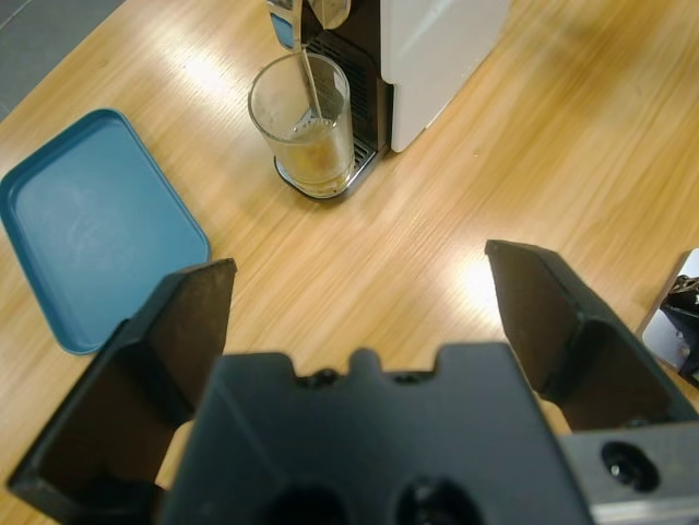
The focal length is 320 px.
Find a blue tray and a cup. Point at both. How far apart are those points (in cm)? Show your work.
Blue tray: pixel (98, 226), depth ≈ 33.9 cm
Cup: pixel (311, 144), depth ≈ 23.4 cm
Difference in the image plane ≈ 24.3 cm
Depth difference = 33.9 − 23.4 = 10.5 cm
Straight-line distance = √(difference in the image plane² + depth difference²) = √(24.3² + 10.5²) = 26.5 cm
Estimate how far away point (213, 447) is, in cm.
4.5
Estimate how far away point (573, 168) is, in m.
0.320
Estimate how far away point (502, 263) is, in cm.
11.1
